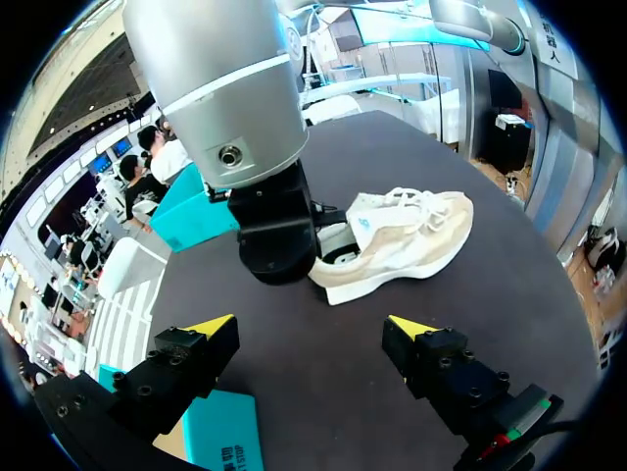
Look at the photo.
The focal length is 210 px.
Farther one, the surface at (x=341, y=257) or the shoe seen at (x=411, y=235)?
=> the surface at (x=341, y=257)
Which one is deeper in the image, the surface at (x=287, y=368) or the surface at (x=390, y=93)?
=> the surface at (x=390, y=93)
whether the surface at (x=419, y=86) is farther from the viewer than the surface at (x=255, y=412)
Answer yes or no.
=> yes
What's the camera depth reading for the surface at (x=345, y=66)? Give it in centimeters. No need to be exact.
=> around 438 centimetres
depth from camera for the surface at (x=325, y=359)
Give it in centimeters. No need to be exact.
=> around 26 centimetres
